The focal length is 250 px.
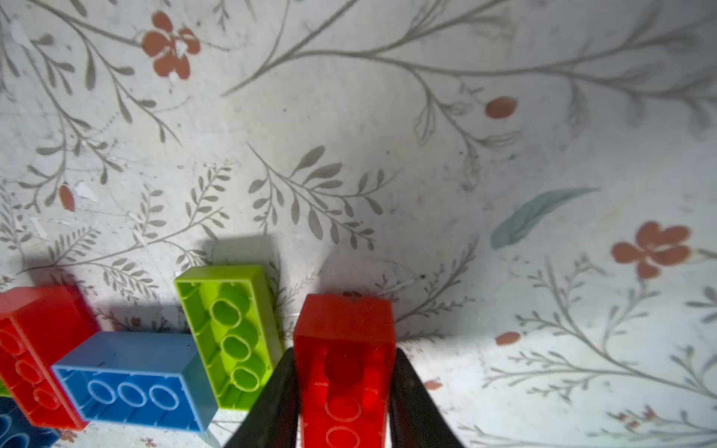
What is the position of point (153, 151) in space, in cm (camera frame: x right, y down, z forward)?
(-7.3, -2.4, 9.4)

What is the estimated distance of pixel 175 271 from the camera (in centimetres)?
11.1

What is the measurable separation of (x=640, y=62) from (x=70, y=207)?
0.670 feet

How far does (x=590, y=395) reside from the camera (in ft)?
0.327

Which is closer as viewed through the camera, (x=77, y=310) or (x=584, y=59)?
(x=584, y=59)

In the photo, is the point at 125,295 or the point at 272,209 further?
the point at 125,295

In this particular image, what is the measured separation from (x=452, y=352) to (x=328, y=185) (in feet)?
0.265

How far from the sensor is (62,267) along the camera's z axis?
121 mm

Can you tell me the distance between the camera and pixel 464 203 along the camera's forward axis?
3.28 inches

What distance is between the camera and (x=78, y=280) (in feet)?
0.401

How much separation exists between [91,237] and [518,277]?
0.177 metres

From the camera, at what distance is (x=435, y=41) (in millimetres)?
70

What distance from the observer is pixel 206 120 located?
87 millimetres

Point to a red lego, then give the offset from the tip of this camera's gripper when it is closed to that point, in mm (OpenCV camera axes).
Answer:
[345, 342], offset (-1, -16, -19)

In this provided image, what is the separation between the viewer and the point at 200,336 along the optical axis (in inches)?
4.06

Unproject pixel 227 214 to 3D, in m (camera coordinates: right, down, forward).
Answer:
(-0.047, -0.002, 0.098)

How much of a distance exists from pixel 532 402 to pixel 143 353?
6.55 inches

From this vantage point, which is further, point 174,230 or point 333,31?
point 174,230
